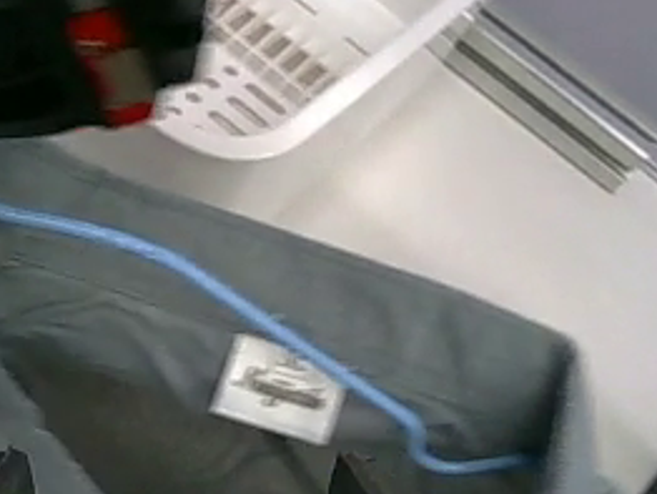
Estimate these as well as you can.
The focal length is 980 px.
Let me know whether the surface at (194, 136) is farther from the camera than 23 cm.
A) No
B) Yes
B
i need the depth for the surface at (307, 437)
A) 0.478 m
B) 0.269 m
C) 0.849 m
B
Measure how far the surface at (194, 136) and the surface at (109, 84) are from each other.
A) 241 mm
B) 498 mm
A
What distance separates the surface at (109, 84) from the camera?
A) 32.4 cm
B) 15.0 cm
B
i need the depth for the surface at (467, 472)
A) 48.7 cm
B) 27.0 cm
B
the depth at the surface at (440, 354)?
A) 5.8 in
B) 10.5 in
B
